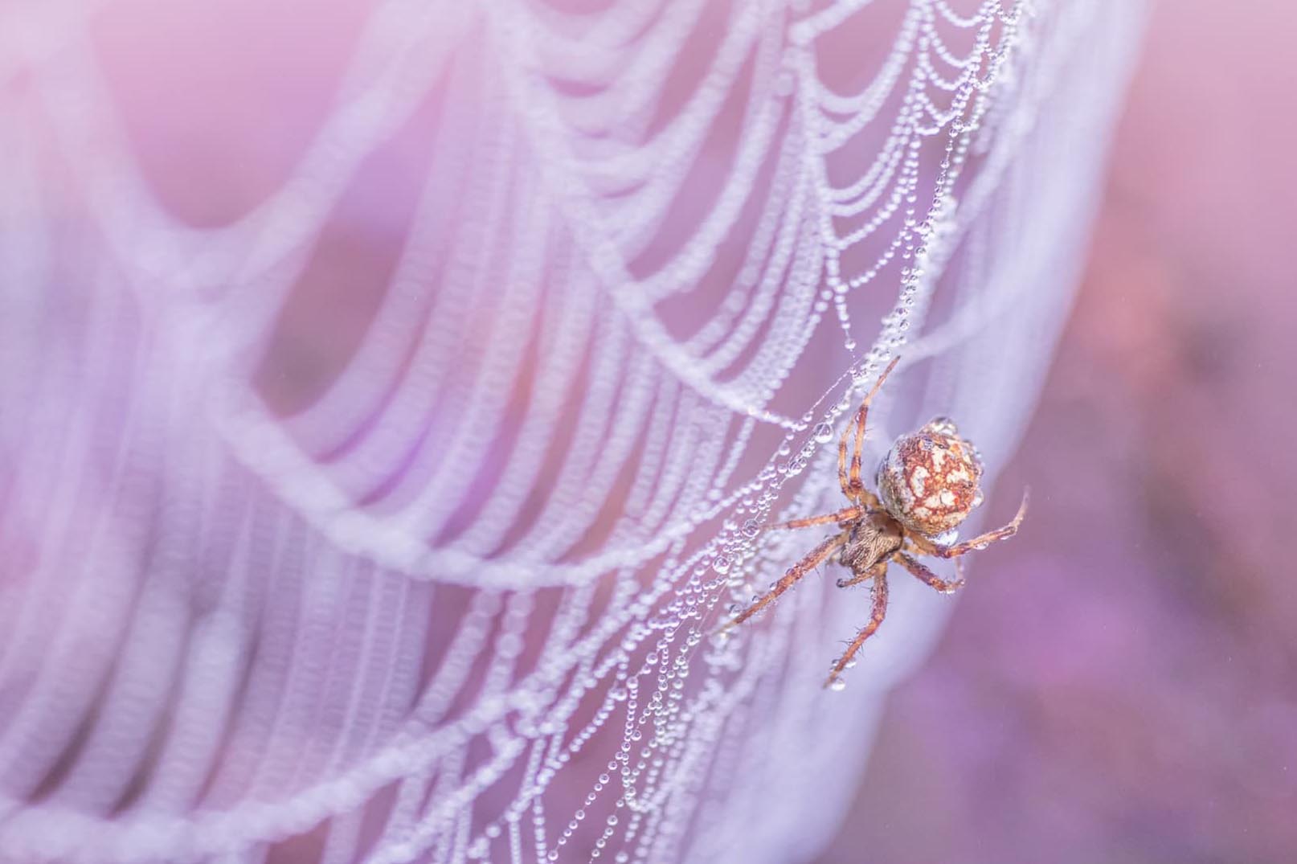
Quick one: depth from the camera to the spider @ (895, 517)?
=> 2.6in
